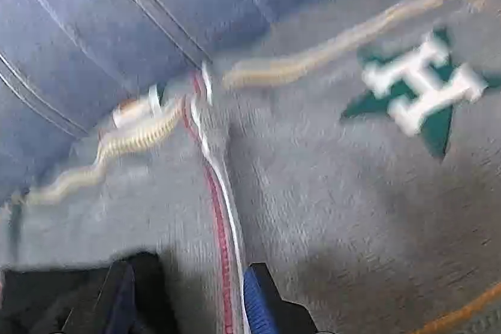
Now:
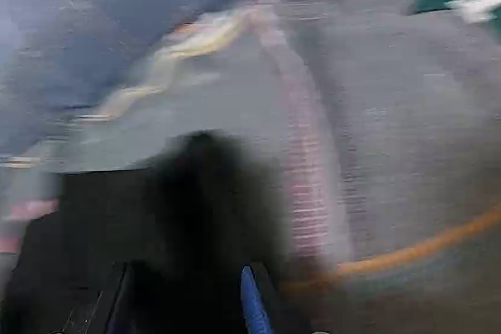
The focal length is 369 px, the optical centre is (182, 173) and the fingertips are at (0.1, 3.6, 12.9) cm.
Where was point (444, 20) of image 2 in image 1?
[377, 129]
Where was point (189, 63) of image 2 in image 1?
[124, 157]
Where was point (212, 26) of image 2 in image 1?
[148, 115]
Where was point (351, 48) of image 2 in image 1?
[279, 162]
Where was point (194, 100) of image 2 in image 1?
[128, 198]
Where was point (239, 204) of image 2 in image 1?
[177, 314]
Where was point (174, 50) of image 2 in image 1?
[109, 141]
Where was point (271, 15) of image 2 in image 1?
[204, 112]
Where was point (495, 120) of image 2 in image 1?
[414, 252]
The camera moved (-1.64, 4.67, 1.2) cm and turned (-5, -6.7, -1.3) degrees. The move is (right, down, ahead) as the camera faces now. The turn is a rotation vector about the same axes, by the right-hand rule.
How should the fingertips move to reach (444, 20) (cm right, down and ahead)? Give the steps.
Match in image 1: (377, 129)
Lens distortion: too large to triangulate
Depth ≈ 14.8 cm
Right of the camera ≈ 14.1 cm
Down from the camera ≈ -8.2 cm
Offset = (right, down, depth) - fingertips = (14.1, -8.2, 14.8) - (0.1, 3.6, 12.9) = (14.0, -11.8, 1.9) cm
Would closing now pinch that exact spot? no
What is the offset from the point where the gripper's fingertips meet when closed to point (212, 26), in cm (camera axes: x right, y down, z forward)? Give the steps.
Match in image 1: (148, 115)
Lens distortion: too large to triangulate
Depth ≈ 28.0 cm
Right of the camera ≈ 2.4 cm
Down from the camera ≈ -11.9 cm
Offset = (right, down, depth) - fingertips = (2.4, -11.9, 28.0) - (0.1, 3.6, 12.9) = (2.3, -15.5, 15.1) cm
Would closing now pinch that exact spot? no
